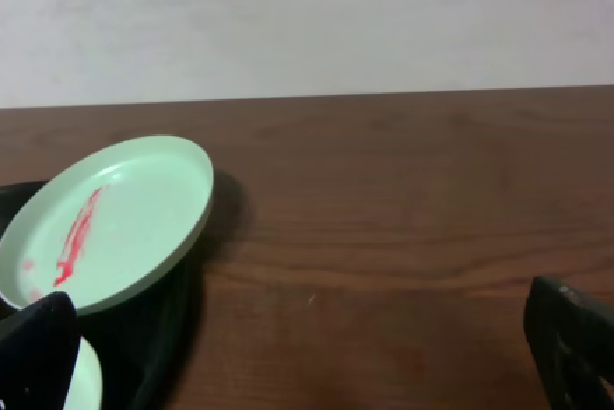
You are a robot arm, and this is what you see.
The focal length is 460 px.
**Question:** Sideways move to line up with the back turquoise plate at x=104, y=221, please.
**Answer:** left by 156 mm

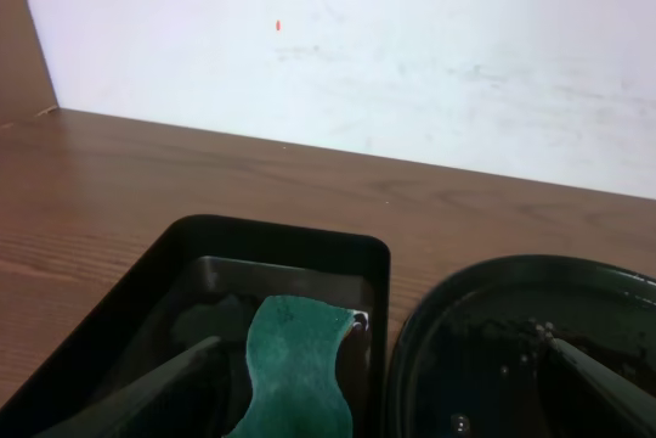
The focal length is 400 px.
**Question:** Sideways move to line up with the small rectangular black tray at x=286, y=231, please.
**Answer:** left by 90 mm

